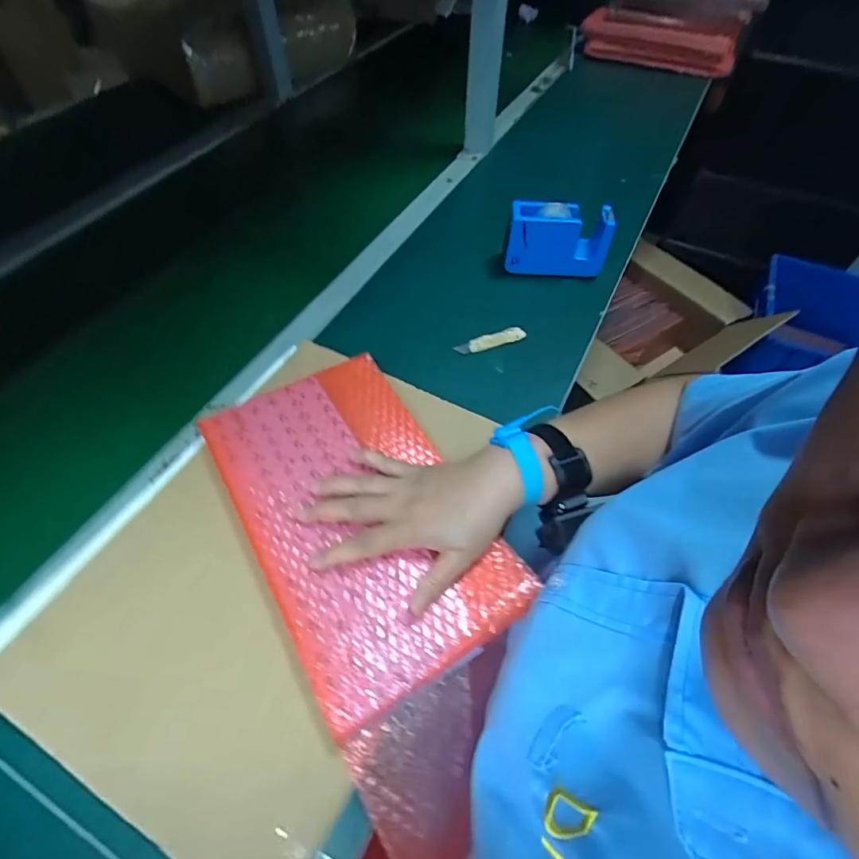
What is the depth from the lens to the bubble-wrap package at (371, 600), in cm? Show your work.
Opposite edges: (308, 375), (437, 676)
Real size across the view ≈ 29.2 cm
Size in the image = √((437 - 308)² + (676 - 375)²) = 327 px
Focal length ≈ 480 px
Distance from the camera = focal length · real size / size in the image = 480 · 29.2 / 327 = 42.9 cm
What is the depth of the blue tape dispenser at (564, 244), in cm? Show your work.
Opposite edges: (507, 239), (613, 239)
Real size across the view ≈ 14.1 cm
Size in the image = 613 - 507 = 106 px
Distance from the camera = focal length · real size / size in the image = 480 · 14.1 / 106 = 63.8 cm
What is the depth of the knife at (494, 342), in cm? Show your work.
Opposite edges: (455, 351), (526, 331)
Real size across the view ≈ 8.8 cm
Size in the image = √((526 - 455)² + (351 - 331)²) = 74 px
Distance from the camera = focal length · real size / size in the image = 480 · 8.8 / 74 = 57.1 cm
